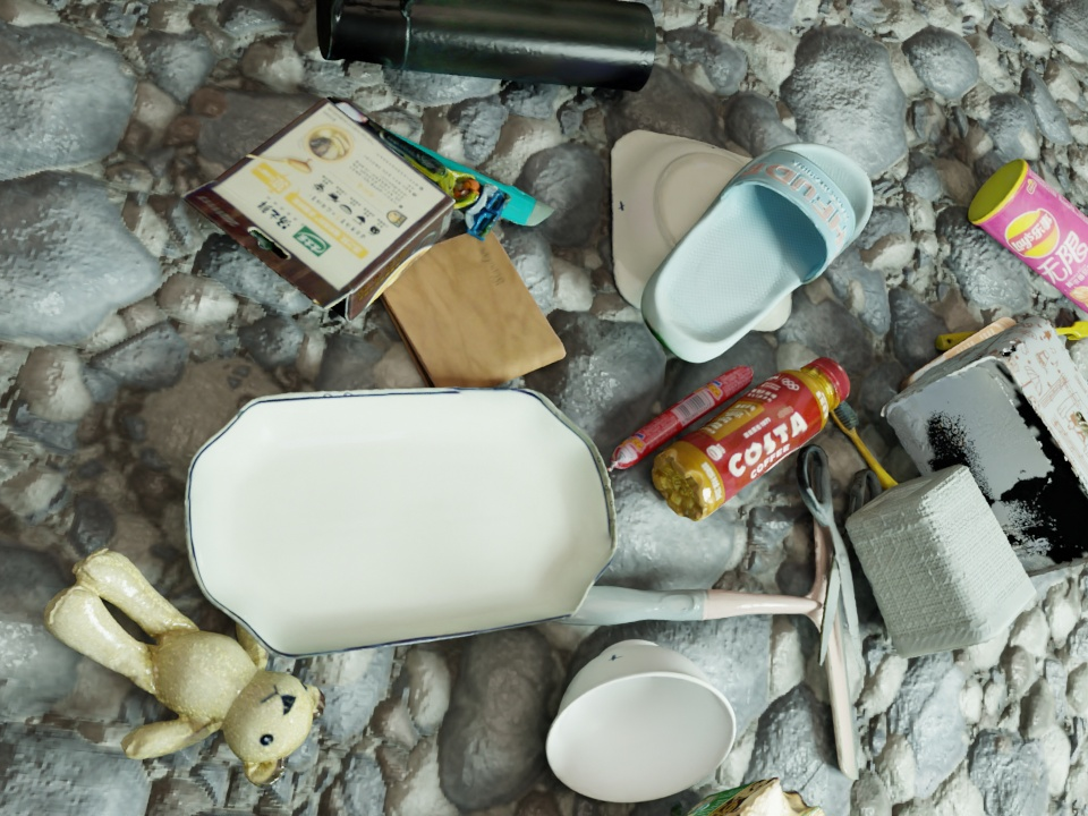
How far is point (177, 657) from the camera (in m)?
0.536
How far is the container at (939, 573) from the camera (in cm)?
78.6
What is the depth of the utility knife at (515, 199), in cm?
75.6
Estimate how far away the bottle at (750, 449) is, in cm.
78.1
